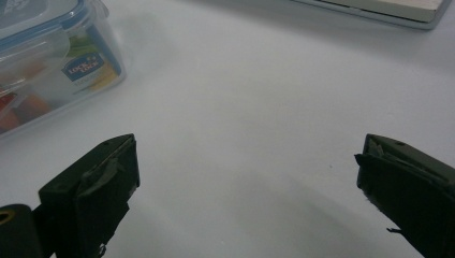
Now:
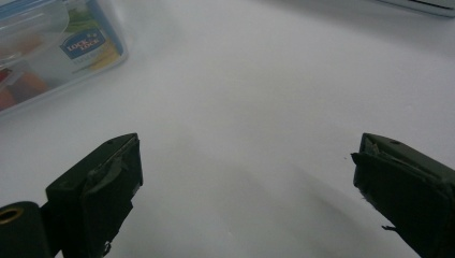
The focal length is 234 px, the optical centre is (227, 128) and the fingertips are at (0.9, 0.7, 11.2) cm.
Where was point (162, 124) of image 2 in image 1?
[161, 135]
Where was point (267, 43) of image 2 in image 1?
[258, 59]
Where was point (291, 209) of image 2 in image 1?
[284, 215]
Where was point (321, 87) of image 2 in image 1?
[310, 99]
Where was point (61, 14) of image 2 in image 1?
[63, 41]
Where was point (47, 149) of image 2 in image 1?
[49, 167]
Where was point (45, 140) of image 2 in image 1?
[47, 158]
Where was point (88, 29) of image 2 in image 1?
[88, 53]
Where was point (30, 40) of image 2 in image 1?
[34, 65]
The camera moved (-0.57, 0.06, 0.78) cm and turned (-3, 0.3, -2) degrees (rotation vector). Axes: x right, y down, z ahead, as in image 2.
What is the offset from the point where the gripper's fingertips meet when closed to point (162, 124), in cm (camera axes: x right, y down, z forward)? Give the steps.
Same point in image 1: (161, 135)
Lens distortion: small
Corrected for the turn = (161, 135) rotated by (3, -0.3, 2) degrees = (160, 120)
Parallax in y = 120 − 124 = -4 px, too small to triangulate
Estimated depth ≈ 16.1 cm
Right of the camera = (x − centre x) × depth / focal length = (162 − 227) × 16.1 / 234 = -4.5 cm
Down from the camera = (y − centre y) × depth / focal length = (124 − 128) × 16.1 / 234 = -0.3 cm
Offset = (right, down, depth) − fingertips = (-4.5, -0.3, 16.1) − (0.9, 0.7, 11.2) = (-5.4, -1.0, 4.9) cm
Between the fingers? no
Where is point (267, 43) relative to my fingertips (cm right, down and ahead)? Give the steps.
Same point in image 1: (258, 59)
Lens distortion: small
Corrected for the turn = (258, 59) rotated by (3, -0.3, 2) degrees = (260, 47)
Parallax in x = 260 − 267 = -7 px, too small to triangulate
Estimated depth ≈ 18.8 cm
Right of the camera = (x − centre x) × depth / focal length = (267 − 227) × 18.8 / 234 = 3.2 cm
Down from the camera = (y − centre y) × depth / focal length = (43 − 128) × 18.8 / 234 = -6.8 cm
Offset = (right, down, depth) − fingertips = (3.2, -6.8, 18.8) − (0.9, 0.7, 11.2) = (2.3, -7.5, 7.6) cm
Between the fingers? no
